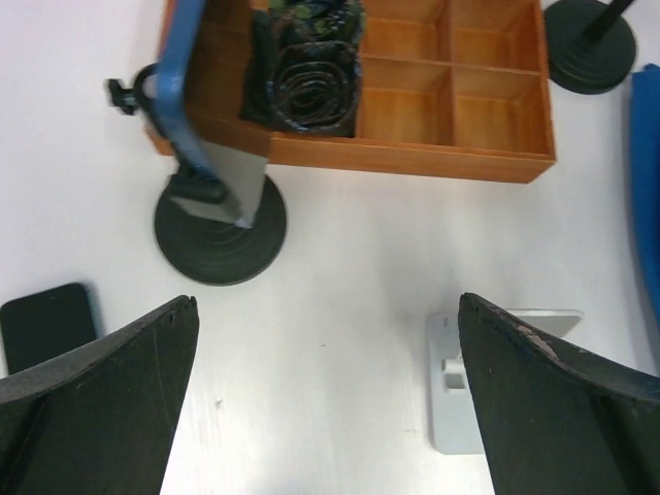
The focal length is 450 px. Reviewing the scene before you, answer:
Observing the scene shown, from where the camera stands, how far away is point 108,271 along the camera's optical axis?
0.369m

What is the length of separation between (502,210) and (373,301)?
0.151m

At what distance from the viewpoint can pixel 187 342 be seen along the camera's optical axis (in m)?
0.137

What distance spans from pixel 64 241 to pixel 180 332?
0.301m

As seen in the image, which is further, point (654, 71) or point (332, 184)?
point (654, 71)

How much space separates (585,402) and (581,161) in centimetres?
43.1

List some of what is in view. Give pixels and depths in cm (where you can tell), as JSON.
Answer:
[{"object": "phone", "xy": [48, 325], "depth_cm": 34.6}, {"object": "post", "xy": [220, 221]}]

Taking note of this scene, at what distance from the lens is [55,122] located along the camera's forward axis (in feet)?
1.310

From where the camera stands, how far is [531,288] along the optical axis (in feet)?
1.302

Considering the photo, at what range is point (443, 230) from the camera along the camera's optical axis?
40.4 centimetres

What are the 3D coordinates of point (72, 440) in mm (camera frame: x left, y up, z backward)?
(45, -34, -77)

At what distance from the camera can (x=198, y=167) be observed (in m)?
0.164

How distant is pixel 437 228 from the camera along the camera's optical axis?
0.404 metres

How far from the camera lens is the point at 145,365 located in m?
0.107

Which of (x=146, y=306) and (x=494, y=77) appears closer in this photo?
(x=146, y=306)

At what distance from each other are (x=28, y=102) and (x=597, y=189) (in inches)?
21.24

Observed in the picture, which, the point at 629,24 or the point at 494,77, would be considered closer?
the point at 494,77

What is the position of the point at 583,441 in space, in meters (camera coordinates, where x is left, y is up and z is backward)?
(-0.043, -0.033, -0.075)
